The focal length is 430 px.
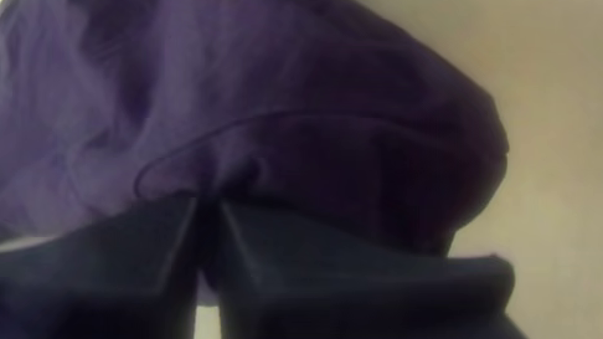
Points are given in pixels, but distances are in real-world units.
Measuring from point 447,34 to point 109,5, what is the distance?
0.251m

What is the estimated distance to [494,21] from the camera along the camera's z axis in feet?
0.880

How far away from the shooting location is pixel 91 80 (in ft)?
0.882

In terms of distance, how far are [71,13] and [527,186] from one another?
348 mm

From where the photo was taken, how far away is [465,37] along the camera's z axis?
10.70 inches

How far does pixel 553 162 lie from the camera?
240 millimetres

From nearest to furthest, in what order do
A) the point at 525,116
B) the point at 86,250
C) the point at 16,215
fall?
the point at 86,250
the point at 525,116
the point at 16,215

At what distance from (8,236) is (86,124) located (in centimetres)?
13.3

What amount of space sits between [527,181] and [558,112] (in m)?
0.051

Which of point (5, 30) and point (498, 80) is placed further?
point (5, 30)

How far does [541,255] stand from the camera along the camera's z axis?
0.231 m

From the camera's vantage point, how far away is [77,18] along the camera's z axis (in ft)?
0.903

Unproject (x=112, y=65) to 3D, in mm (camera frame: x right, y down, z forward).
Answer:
(-129, -70, 265)

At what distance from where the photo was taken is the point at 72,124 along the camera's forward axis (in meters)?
0.278

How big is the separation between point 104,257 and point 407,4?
0.950 ft

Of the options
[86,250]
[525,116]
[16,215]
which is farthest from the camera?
[16,215]

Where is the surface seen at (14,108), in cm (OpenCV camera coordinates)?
(-25.3, -4.6, 31.4)

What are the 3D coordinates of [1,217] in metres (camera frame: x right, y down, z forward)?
(-0.247, 0.053, 0.296)

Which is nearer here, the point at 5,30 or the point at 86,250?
the point at 86,250

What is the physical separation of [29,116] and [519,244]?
1.247 feet

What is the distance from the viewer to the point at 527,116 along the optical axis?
0.822 feet

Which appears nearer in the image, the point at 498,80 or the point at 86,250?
the point at 86,250

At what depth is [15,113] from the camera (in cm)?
31.3
